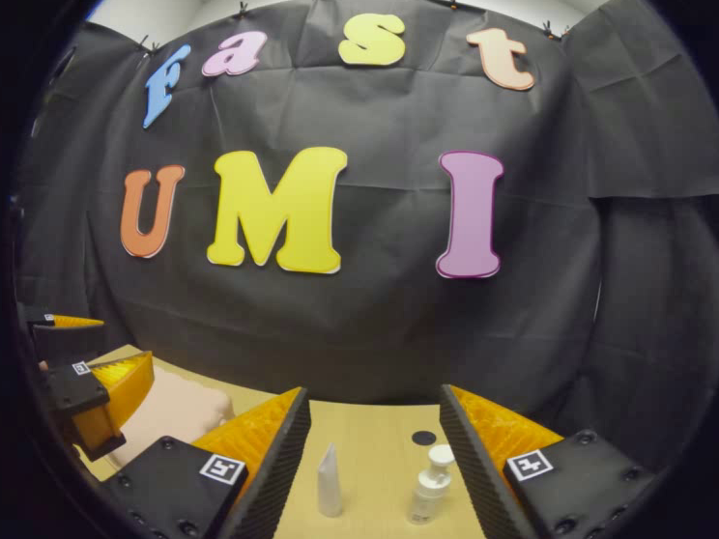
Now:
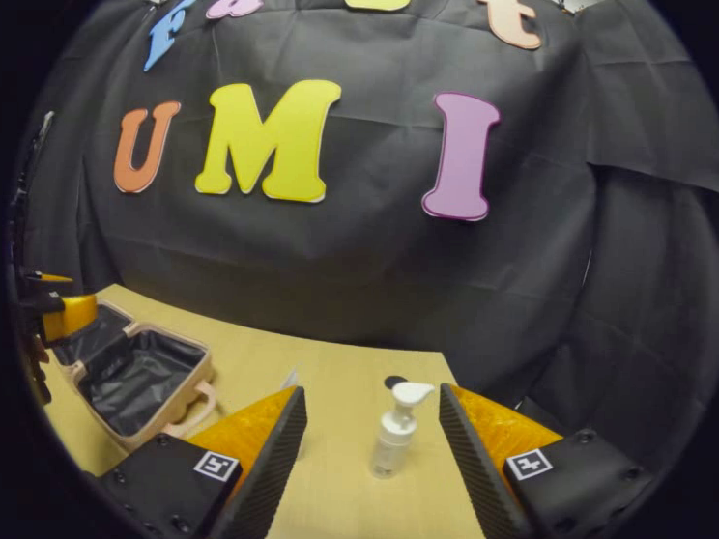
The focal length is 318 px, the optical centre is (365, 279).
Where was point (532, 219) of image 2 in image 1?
[543, 267]
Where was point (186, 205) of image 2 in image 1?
[200, 274]
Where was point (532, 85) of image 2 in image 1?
[531, 129]
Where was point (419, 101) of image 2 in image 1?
[425, 163]
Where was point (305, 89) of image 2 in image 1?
[312, 158]
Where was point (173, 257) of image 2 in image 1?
[191, 326]
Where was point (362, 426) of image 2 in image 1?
[397, 481]
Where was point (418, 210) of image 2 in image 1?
[433, 273]
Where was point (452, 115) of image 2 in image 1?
[458, 175]
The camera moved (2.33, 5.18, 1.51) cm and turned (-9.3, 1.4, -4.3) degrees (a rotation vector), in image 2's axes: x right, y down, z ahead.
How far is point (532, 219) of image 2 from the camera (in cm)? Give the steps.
Same point in image 1: (543, 267)
Lens distortion: too large to triangulate
Estimated depth ≈ 72.2 cm
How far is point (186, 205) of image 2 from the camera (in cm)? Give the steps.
Same point in image 1: (200, 274)
Lens distortion: too large to triangulate
Estimated depth ≈ 72.6 cm
